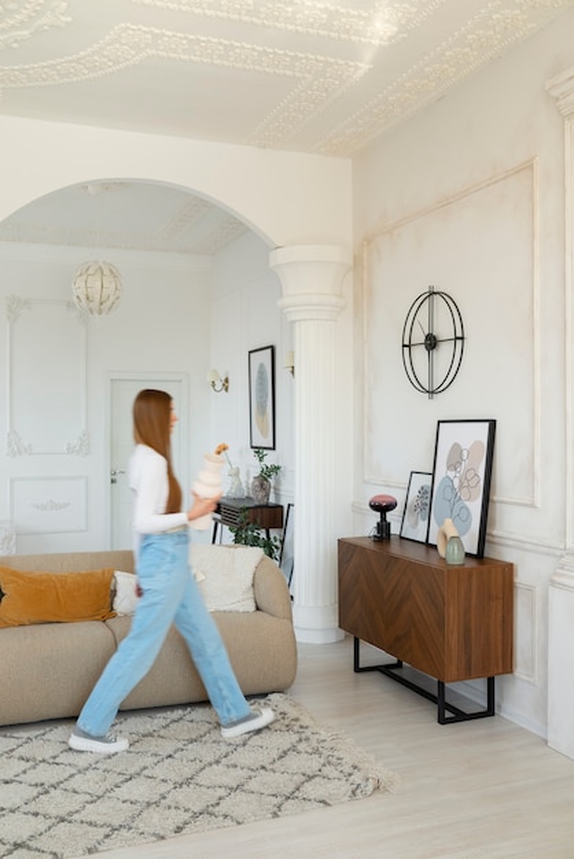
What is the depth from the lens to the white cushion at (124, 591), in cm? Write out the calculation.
Edges: (125, 571), (124, 616)
Physical size across the view ≈ 23.0 cm
Size in pixels = √((125 - 124)² + (616 - 571)²) = 45 px
Focal length ≈ 840 px
Depth = focal length × physical size / size in pixels = 840 × 23.0 / 45 = 429.3 cm
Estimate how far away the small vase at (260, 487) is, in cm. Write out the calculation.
Edges: (260, 475), (260, 504)
Physical size across the view ≈ 24.9 cm
Size in pixels = 504 - 475 = 29 px
Depth = focal length × physical size / size in pixels = 840 × 24.9 / 29 = 721.2 cm
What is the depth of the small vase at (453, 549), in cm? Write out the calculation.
Edges: (455, 536), (455, 565)
Physical size across the view ≈ 14.2 cm
Size in pixels = 565 - 536 = 29 px
Depth = focal length × physical size / size in pixels = 840 × 14.2 / 29 = 411.3 cm
